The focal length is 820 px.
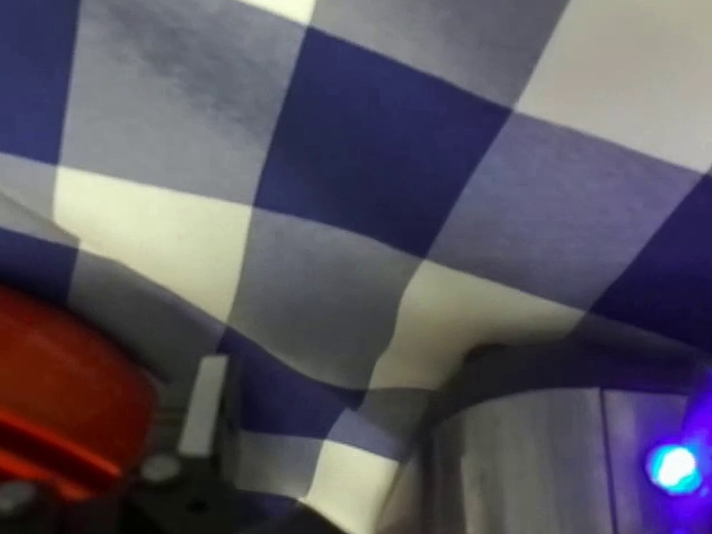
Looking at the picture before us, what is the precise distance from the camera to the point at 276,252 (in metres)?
0.18

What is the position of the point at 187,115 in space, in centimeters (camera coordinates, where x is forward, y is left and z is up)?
(15.8, 3.3, 2.9)

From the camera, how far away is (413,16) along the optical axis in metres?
0.14

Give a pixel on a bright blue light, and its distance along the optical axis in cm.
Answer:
(673, 468), 15.7 cm

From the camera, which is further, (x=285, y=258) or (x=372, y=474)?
(x=372, y=474)

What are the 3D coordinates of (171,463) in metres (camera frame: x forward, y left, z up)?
(0.114, 0.026, -0.028)

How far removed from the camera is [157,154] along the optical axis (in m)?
0.16

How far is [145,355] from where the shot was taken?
0.22 m

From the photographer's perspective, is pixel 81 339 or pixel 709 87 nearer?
pixel 709 87

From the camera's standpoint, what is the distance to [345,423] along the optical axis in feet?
0.76

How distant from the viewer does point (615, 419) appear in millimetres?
165

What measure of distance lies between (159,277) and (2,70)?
0.06m

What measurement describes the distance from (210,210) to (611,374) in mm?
92

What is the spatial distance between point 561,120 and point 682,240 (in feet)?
0.13

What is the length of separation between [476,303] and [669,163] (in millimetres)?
53

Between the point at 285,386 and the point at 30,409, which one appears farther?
the point at 285,386

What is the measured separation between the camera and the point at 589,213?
171 millimetres

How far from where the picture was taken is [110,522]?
0.361 feet
